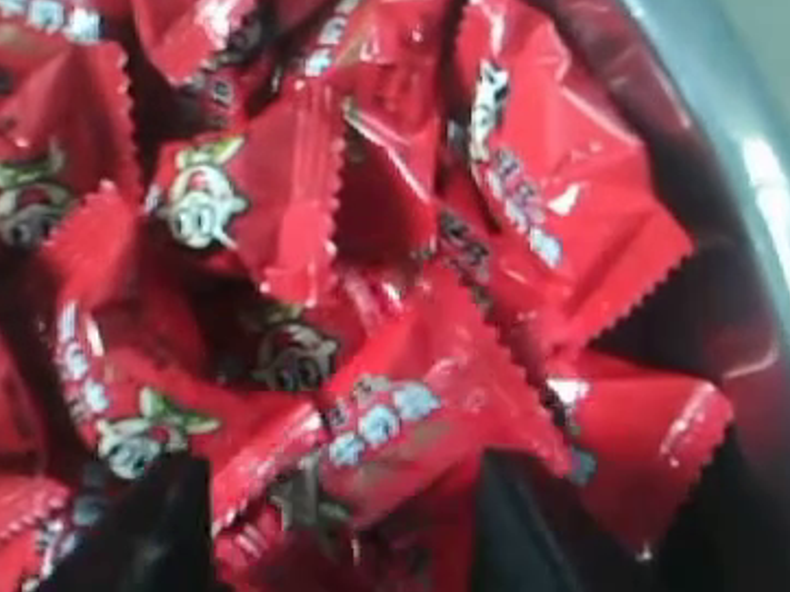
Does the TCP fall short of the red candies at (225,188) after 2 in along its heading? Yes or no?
No.
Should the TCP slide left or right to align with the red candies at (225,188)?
Left.
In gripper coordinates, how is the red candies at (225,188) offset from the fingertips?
0.6 in to the left, 1.3 in up and 0.9 in forward.
